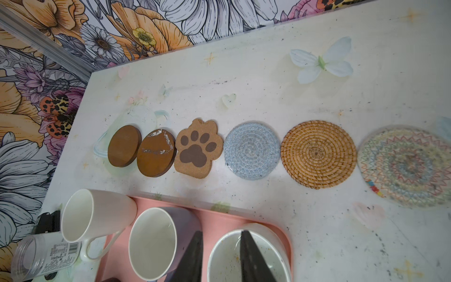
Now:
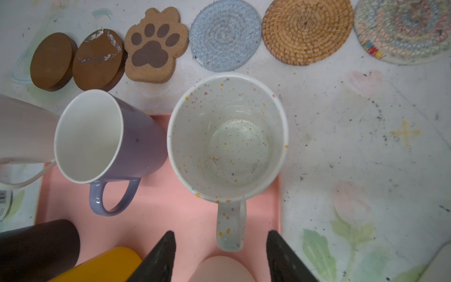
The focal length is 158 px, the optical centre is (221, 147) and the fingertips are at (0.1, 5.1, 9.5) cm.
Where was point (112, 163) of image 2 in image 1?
[169, 267]
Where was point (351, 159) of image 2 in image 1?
out of view
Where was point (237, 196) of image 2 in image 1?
out of view
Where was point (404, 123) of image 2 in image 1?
[406, 262]
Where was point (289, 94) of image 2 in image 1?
[302, 211]
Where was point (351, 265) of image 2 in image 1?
out of view
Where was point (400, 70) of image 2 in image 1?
[401, 211]
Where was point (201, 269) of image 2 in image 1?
out of view
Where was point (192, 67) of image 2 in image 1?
[224, 170]
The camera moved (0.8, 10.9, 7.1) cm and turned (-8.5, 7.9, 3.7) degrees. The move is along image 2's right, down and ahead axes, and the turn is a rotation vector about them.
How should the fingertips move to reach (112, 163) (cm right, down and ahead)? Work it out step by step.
Same point in image 1: (169, 267)
Lens distortion: small, but non-square pixels can throw off triangulation
Depth ~ 14.2 cm
Right of the camera = (x - centre x) * depth / focal length = (112 - 221) * 14.2 / 158 = -9.8 cm
Down from the camera = (y - centre y) * depth / focal length = (163 - 147) * 14.2 / 158 = 1.4 cm
From the fingertips = (right, down, depth) - fingertips = (-9.8, 1.4, 14.2) - (0.1, 5.1, 9.5) = (-9.9, -3.7, 4.7) cm
Between the fingers? no
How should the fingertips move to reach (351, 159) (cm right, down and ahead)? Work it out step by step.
Same point in image 1: out of view, so can't triangulate
Depth ~ 17.5 cm
Right of the camera = (x - centre x) * depth / focal length = (351 - 221) * 17.5 / 158 = 14.4 cm
Down from the camera = (y - centre y) * depth / focal length = (159 - 147) * 17.5 / 158 = 1.3 cm
From the fingertips = (right, down, depth) - fingertips = (14.4, 1.3, 17.5) - (0.1, 5.1, 9.5) = (14.3, -3.8, 8.0) cm
Between the fingers? no
